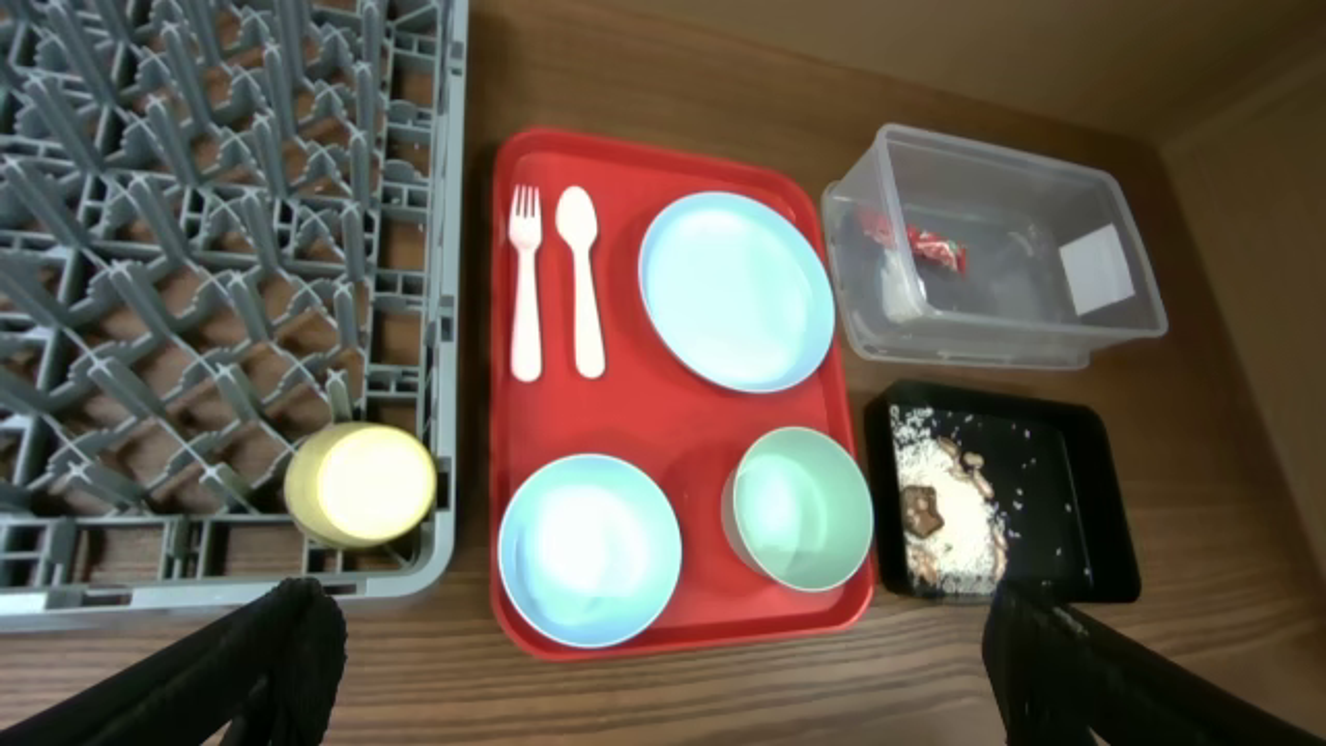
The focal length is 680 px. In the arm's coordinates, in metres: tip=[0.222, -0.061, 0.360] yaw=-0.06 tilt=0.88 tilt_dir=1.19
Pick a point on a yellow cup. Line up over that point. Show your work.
Yellow cup: pixel (363, 481)
Where the gripper would land: (450, 625)
Offset right in the picture ~ -0.058 m
Offset up in the picture ~ 0.066 m
Picture right, in the arm's axes = (cos(yaw), sin(yaw)) = (cos(-0.06), sin(-0.06)) = (0.998, -0.060)
Picture up, in the arm's axes = (-sin(yaw), cos(yaw)) = (0.060, 0.998)
Move = offset right * picture right + offset up * picture up = -0.058 * (0.998, -0.060) + 0.066 * (0.060, 0.998) = (-0.054, 0.069) m
Target = tip + move = (0.222, -0.061) + (-0.054, 0.069) = (0.168, 0.008) m
Length of the move = sqrt((-0.054)**2 + 0.069**2) = 0.088 m
Already lined up (within 0.02 m)? 0.088 >= 0.02, so no
